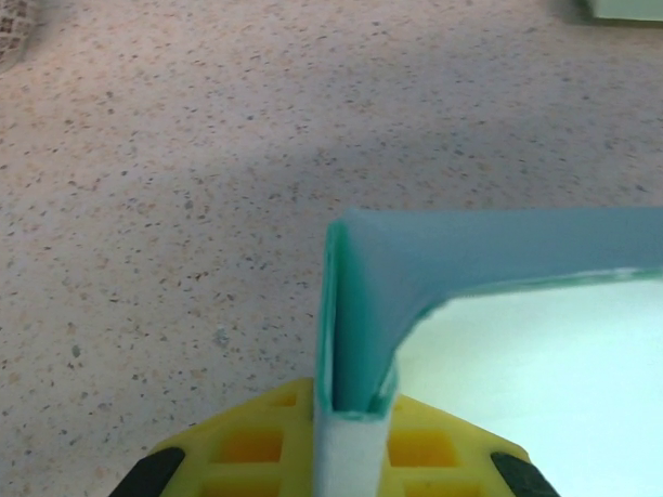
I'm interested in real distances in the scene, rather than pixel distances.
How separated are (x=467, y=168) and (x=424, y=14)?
0.119 meters

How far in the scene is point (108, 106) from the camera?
233 millimetres

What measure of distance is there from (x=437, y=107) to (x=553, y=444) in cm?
19.7

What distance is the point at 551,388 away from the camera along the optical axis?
0.380ft

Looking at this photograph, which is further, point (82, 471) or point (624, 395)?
point (82, 471)

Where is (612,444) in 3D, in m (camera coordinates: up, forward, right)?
(-0.057, 0.122, 0.082)

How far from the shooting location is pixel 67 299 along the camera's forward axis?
0.639 feet

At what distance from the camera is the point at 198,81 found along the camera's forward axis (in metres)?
0.245

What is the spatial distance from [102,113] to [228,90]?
0.229 ft

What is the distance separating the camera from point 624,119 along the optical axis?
0.268 meters

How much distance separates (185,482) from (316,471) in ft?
0.057

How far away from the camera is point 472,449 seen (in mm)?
62

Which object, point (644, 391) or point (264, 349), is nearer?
point (644, 391)

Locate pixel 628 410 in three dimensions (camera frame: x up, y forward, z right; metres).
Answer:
(-0.047, 0.119, 0.085)

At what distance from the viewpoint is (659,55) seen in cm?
29.2

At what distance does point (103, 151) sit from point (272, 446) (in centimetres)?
20.8

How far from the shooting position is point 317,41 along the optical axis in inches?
10.42

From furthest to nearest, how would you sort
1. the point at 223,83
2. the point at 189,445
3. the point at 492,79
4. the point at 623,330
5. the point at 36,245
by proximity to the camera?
1. the point at 492,79
2. the point at 223,83
3. the point at 36,245
4. the point at 623,330
5. the point at 189,445

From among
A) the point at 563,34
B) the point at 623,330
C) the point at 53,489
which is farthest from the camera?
the point at 563,34

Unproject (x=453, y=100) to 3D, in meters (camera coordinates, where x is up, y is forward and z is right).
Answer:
(0.091, 0.259, 0.075)

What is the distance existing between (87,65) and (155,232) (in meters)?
0.115

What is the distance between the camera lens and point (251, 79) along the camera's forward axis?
0.249 meters

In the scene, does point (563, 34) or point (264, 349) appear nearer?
point (264, 349)
